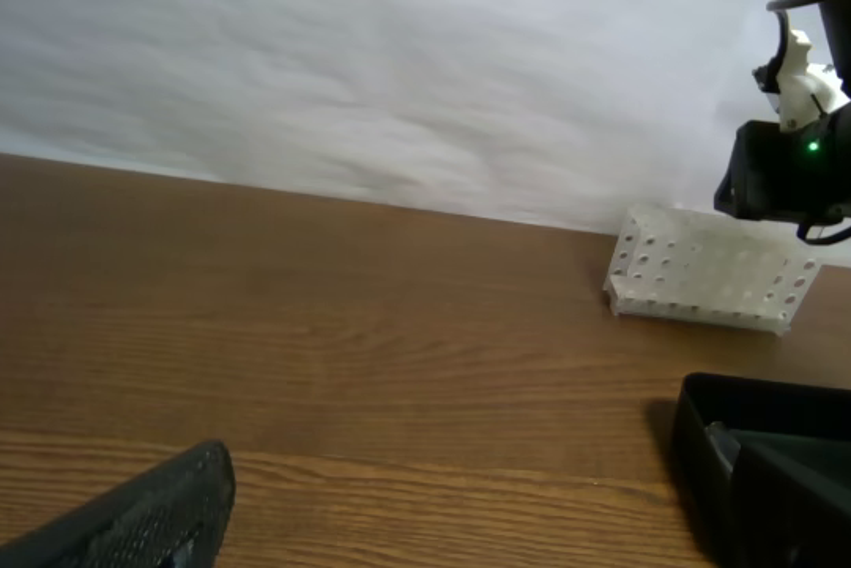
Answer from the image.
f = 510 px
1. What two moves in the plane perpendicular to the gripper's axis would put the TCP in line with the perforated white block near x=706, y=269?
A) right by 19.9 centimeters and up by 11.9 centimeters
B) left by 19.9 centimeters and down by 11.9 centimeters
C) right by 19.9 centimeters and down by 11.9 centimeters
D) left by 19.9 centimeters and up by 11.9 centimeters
C) right by 19.9 centimeters and down by 11.9 centimeters
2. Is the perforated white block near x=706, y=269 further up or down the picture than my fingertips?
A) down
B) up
B) up
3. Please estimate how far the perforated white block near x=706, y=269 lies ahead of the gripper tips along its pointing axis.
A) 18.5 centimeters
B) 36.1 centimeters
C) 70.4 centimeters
B) 36.1 centimeters
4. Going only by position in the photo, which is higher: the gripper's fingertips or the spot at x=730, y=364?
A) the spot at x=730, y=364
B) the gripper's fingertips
A) the spot at x=730, y=364
